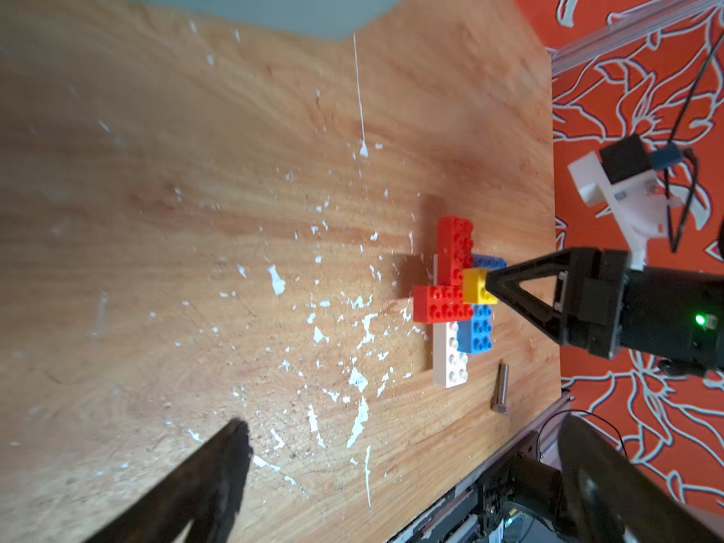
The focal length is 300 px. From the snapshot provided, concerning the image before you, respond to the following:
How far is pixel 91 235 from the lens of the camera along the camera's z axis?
168 mm

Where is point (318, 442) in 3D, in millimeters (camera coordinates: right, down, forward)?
(-32, 124, 245)

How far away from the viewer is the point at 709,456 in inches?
18.60

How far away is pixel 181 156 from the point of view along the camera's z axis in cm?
19.3

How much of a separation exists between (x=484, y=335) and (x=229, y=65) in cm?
32.0

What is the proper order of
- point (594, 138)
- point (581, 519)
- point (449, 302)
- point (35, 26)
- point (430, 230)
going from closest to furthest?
point (581, 519)
point (35, 26)
point (449, 302)
point (430, 230)
point (594, 138)

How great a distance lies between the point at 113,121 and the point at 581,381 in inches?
32.22

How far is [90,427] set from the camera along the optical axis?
0.168 metres

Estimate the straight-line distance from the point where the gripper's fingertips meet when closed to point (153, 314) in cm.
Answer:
15.5

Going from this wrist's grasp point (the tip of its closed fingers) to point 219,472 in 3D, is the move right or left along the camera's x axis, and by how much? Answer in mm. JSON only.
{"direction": "left", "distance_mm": 47}

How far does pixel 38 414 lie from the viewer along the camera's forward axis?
6.18 inches

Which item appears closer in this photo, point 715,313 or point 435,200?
point 715,313

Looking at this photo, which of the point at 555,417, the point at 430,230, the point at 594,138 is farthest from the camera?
the point at 594,138

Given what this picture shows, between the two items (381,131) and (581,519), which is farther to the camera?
(381,131)

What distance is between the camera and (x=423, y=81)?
34.0cm

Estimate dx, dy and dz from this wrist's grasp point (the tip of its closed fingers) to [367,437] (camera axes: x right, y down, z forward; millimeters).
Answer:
(-4, 90, 179)

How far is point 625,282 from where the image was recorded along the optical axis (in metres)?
0.197

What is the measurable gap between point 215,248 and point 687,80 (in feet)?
2.700

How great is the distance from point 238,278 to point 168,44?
0.135 meters

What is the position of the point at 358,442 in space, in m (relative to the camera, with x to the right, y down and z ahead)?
(-0.001, 0.138, 0.269)

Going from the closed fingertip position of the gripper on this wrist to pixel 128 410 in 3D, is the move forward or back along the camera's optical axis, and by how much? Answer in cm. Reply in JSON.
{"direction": "forward", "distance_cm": 8.0}

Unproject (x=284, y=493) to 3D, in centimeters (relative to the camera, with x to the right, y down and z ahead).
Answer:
(-5.3, 14.8, 22.8)

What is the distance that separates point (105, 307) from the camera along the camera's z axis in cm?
17.1

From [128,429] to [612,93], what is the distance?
0.886 m

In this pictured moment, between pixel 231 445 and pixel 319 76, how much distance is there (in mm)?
255

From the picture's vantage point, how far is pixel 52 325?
16.0 cm

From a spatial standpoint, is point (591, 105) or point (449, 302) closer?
point (449, 302)
